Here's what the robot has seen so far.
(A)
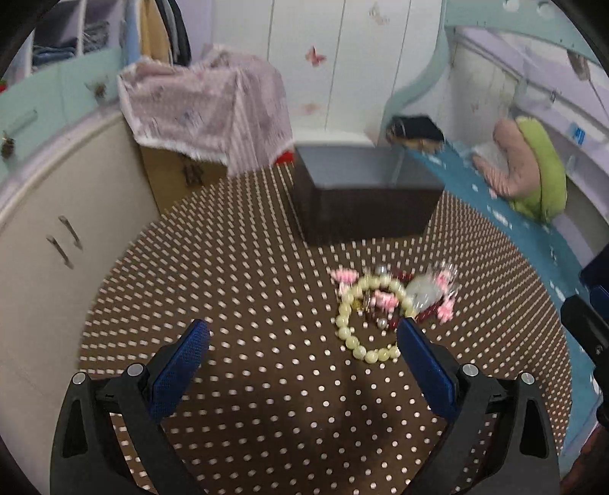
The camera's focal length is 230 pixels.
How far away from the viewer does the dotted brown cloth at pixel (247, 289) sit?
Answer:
19.4 cm.
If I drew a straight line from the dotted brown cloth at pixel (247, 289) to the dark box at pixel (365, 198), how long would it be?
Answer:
12.8 cm.
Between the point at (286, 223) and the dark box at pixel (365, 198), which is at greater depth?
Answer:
The point at (286, 223).
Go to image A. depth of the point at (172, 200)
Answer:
89.4 cm.
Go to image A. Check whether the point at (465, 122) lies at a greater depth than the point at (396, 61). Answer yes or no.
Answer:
Yes.
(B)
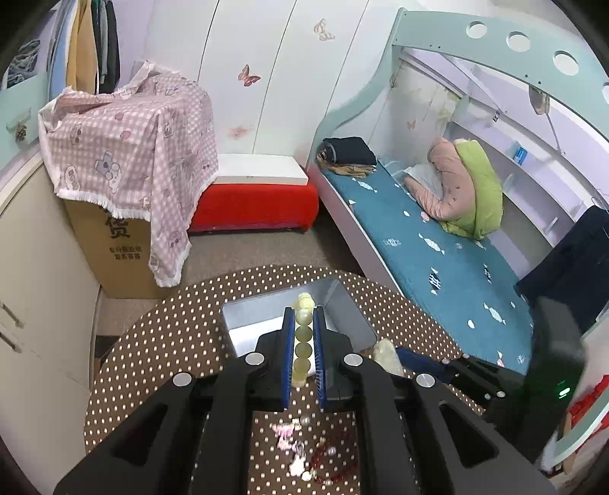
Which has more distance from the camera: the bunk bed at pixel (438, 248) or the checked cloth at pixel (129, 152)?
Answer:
The bunk bed.
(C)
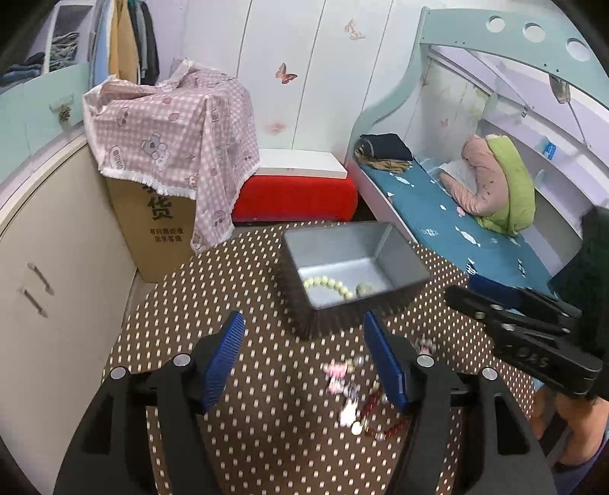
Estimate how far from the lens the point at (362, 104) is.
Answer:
127.6 cm.
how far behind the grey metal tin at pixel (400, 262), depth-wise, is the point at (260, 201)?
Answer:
97.8 cm.
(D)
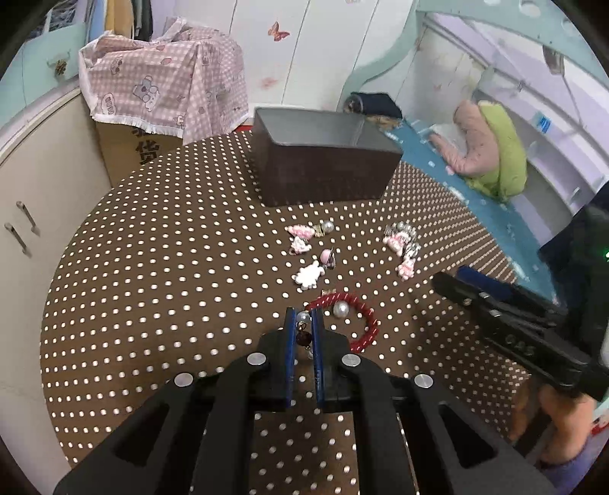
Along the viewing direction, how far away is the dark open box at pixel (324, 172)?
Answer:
21.0 cm.
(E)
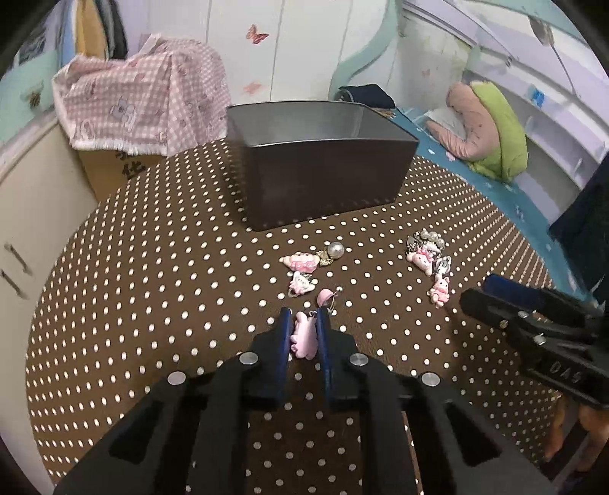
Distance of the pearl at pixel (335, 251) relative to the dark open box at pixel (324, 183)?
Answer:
4.9 cm.
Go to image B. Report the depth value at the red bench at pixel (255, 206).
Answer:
125.3 cm.
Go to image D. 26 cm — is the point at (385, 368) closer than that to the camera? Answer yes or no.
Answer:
Yes.
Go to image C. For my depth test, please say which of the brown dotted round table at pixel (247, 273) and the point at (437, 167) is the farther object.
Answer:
The point at (437, 167).
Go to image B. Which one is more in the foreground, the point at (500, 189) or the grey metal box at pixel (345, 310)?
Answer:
The grey metal box at pixel (345, 310).
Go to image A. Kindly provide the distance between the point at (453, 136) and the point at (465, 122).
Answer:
16.3 cm.
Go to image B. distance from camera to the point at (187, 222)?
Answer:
84.1 cm.
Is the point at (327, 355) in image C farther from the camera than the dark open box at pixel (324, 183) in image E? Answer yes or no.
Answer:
Yes.
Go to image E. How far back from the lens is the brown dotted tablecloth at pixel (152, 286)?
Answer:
13.3 cm.
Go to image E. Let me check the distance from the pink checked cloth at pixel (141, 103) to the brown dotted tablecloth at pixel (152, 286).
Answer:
65.0 cm.
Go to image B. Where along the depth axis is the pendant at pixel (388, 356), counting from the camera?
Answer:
18.6 cm.
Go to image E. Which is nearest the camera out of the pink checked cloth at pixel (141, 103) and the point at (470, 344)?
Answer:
The point at (470, 344).
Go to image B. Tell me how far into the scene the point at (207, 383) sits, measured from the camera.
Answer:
6.6 cm.
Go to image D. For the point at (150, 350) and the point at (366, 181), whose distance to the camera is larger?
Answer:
The point at (366, 181).
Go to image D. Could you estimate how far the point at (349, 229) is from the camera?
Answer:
22.8 cm.
